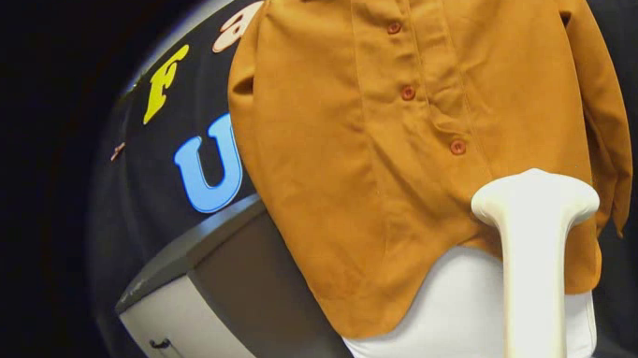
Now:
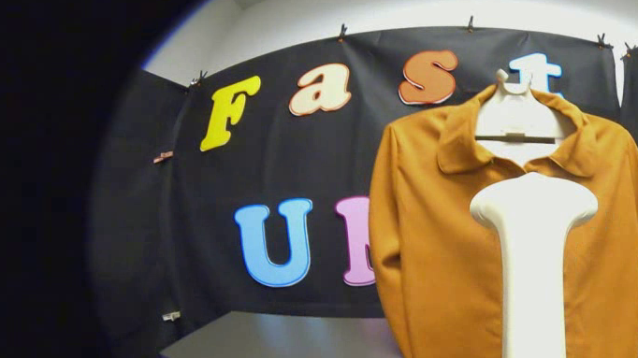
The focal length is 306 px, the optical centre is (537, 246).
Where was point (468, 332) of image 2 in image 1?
[326, 146]
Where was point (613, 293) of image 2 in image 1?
[522, 63]
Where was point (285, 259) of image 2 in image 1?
[220, 178]
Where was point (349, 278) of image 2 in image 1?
hidden
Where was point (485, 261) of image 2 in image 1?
[341, 54]
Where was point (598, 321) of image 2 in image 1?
[507, 102]
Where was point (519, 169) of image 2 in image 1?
out of view
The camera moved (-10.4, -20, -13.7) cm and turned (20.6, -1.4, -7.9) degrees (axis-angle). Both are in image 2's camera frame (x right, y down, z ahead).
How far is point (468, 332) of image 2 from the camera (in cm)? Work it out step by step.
Match in image 1: (326, 146)
Lens distortion: too large to triangulate
Depth ≈ 43.0 cm
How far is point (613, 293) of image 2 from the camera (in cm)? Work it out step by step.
Match in image 1: (522, 63)
Lens distortion: too large to triangulate
Depth ≈ 47.0 cm
